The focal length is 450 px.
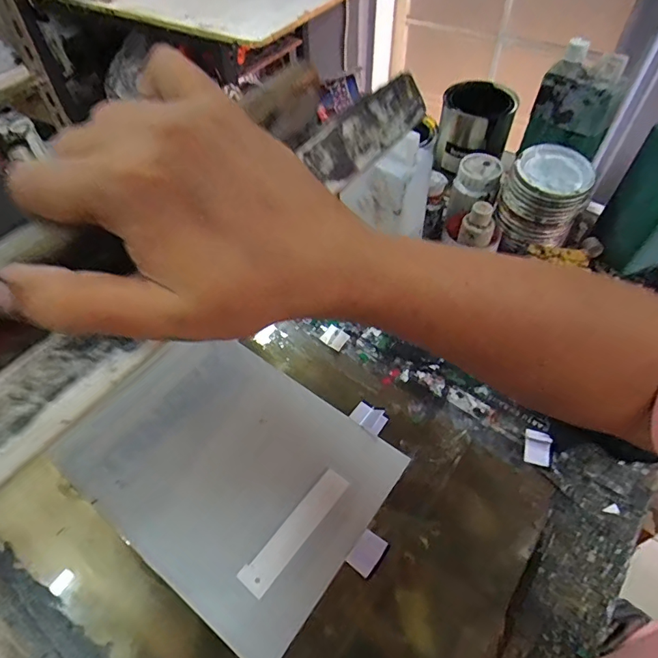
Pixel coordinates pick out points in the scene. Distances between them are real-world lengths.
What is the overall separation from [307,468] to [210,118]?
42.1cm

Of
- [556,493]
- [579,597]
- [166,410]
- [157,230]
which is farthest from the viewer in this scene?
[166,410]

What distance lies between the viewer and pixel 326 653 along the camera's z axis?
0.42m

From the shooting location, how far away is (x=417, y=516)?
606mm

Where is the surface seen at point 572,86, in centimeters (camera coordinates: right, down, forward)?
(31.0, -30.8, 57.4)

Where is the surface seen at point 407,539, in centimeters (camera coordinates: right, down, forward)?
(10.3, 27.6, 59.4)

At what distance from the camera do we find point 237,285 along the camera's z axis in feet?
0.57

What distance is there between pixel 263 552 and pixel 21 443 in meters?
0.36

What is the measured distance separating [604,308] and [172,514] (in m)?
0.44

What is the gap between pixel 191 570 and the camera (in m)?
0.45

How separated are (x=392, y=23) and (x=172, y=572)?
2.19 m

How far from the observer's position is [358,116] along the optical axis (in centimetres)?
25.9

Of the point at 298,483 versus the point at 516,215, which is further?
the point at 516,215

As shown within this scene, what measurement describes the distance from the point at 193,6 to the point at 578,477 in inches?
85.77

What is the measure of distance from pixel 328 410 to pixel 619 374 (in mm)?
349

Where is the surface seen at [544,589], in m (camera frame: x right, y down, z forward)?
(0.211, 0.255, 0.442)

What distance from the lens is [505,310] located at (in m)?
0.24

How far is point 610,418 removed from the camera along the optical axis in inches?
10.67

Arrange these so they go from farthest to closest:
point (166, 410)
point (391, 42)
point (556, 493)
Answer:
1. point (391, 42)
2. point (166, 410)
3. point (556, 493)

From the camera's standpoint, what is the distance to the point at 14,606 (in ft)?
1.43

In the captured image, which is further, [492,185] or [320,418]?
[492,185]

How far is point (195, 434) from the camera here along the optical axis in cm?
52.8

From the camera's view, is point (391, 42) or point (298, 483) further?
point (391, 42)
